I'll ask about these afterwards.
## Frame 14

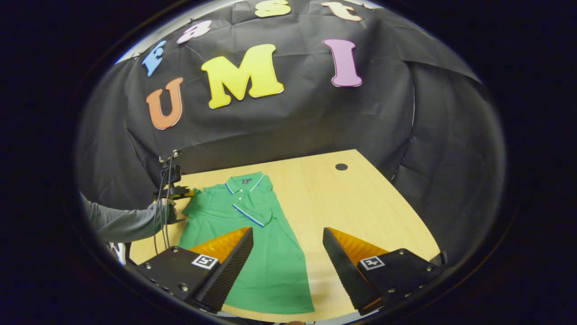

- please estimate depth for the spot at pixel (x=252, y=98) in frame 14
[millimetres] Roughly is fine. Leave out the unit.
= 559
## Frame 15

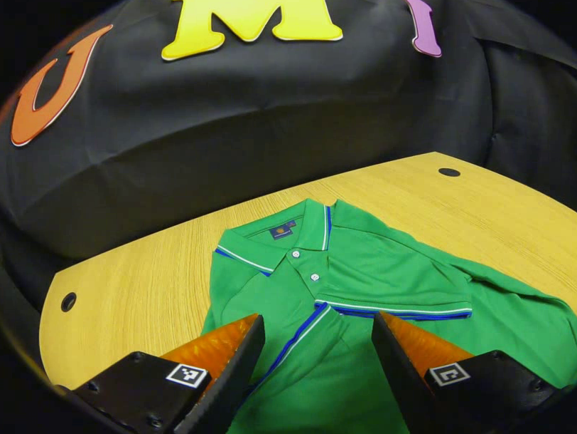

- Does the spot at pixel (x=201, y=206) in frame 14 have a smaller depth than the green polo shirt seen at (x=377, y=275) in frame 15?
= no
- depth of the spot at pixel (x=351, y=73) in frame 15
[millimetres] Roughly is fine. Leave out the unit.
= 355
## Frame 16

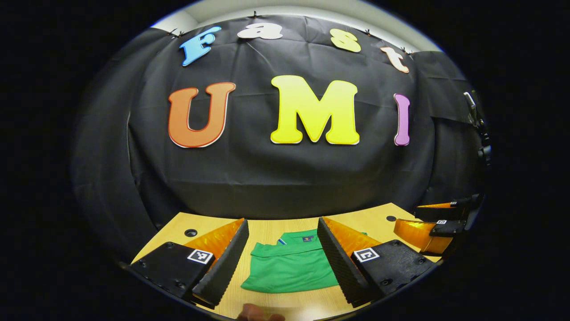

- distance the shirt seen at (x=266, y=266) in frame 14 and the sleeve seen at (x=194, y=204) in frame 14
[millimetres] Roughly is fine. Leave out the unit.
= 426
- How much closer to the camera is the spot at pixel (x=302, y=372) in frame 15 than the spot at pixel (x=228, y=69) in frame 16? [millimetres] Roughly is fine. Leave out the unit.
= 302
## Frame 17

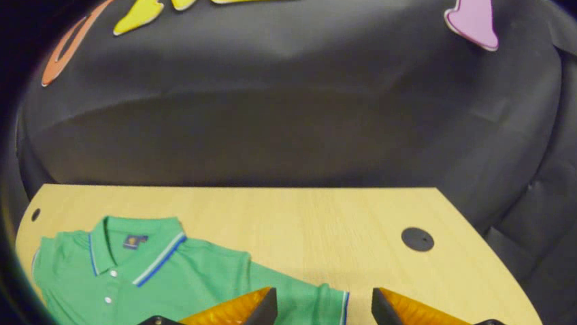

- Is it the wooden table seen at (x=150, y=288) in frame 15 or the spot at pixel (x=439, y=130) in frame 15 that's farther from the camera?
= spot at pixel (x=439, y=130) in frame 15
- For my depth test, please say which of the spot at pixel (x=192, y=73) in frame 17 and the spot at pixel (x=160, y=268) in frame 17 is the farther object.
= spot at pixel (x=192, y=73) in frame 17
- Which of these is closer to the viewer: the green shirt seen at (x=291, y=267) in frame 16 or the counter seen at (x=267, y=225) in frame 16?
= green shirt
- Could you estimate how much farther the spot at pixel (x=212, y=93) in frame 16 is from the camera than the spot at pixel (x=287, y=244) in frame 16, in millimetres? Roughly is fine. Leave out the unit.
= 64
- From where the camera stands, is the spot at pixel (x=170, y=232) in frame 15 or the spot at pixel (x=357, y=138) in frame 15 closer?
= spot at pixel (x=170, y=232) in frame 15
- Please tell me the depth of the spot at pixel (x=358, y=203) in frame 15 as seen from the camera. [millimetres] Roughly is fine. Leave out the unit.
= 348
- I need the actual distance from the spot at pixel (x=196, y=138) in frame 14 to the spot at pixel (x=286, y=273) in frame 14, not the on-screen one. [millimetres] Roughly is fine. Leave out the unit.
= 761
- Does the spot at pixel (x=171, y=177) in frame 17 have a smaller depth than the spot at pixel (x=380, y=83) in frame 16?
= yes
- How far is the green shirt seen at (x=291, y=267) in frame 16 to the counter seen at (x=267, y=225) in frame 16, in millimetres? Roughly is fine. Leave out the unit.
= 232
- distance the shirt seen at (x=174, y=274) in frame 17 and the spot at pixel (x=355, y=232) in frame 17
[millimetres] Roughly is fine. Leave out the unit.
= 244
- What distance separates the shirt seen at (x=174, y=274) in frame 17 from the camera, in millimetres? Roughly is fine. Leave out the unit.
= 191
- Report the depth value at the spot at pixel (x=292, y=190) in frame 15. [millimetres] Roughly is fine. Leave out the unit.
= 420
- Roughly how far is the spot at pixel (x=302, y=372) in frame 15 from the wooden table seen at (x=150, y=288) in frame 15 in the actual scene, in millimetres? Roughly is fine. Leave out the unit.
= 224
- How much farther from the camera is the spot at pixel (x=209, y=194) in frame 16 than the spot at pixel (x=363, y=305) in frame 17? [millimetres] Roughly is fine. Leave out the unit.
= 316
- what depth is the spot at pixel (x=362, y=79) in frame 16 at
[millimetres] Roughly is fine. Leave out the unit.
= 468
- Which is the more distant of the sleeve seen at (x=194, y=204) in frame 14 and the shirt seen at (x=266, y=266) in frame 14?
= sleeve
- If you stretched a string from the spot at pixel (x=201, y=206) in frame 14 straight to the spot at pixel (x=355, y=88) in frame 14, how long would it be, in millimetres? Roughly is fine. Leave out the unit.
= 900
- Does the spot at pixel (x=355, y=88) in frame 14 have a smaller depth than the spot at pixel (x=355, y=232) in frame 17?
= no
